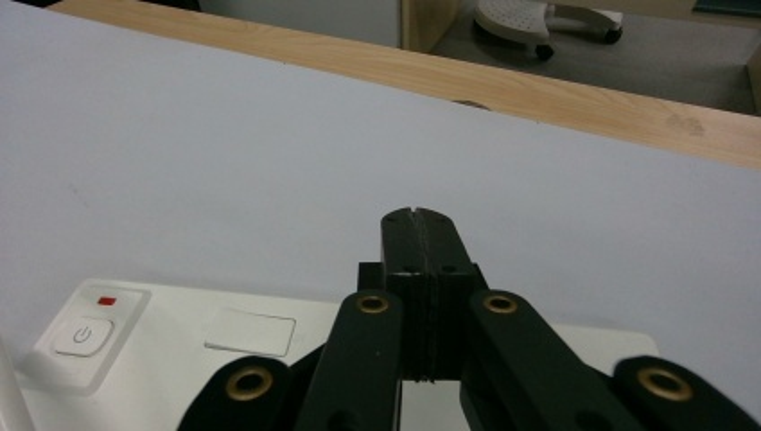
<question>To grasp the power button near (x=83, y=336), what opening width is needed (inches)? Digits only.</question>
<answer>0.7</answer>
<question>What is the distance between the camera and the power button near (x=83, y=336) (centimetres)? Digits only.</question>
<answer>13.5</answer>
